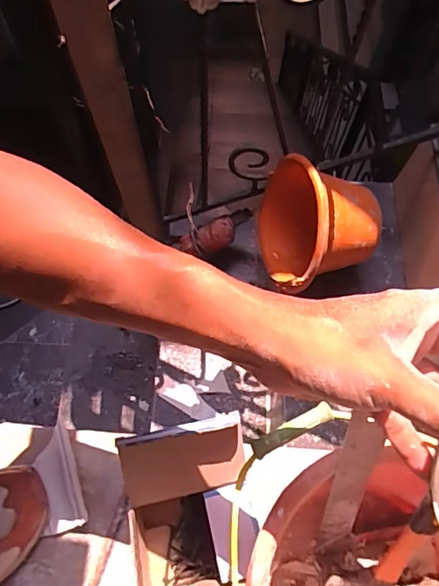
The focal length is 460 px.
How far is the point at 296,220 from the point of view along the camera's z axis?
0.83 m

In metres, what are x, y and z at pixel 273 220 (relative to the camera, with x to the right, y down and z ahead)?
(0.104, -0.141, 0.886)

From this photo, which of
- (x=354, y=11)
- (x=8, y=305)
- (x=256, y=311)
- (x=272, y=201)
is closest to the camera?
(x=256, y=311)

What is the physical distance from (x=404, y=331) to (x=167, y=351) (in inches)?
35.87

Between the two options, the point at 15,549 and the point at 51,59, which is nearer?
the point at 15,549

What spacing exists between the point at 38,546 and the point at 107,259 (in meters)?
0.43

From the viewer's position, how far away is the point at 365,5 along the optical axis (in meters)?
0.59

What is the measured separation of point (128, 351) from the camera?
53.15 inches

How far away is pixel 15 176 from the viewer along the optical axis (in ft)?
0.97

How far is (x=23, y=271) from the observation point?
0.979ft

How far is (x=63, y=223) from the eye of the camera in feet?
0.95

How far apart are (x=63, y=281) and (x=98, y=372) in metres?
1.08

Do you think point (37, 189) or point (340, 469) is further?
point (340, 469)

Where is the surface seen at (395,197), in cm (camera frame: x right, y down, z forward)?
(42.0, -23.1, 109.9)

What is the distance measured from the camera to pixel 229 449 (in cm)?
49.4

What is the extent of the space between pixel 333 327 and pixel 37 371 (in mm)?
1443

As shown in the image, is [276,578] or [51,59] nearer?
[276,578]

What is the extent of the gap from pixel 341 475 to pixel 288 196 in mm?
551

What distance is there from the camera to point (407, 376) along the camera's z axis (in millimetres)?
247

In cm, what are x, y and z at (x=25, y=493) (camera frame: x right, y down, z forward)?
(-21.3, 21.8, 52.9)

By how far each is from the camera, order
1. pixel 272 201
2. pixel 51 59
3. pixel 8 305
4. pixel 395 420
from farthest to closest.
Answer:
pixel 8 305, pixel 272 201, pixel 51 59, pixel 395 420

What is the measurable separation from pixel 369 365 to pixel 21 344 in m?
1.53

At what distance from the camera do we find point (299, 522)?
57.2cm
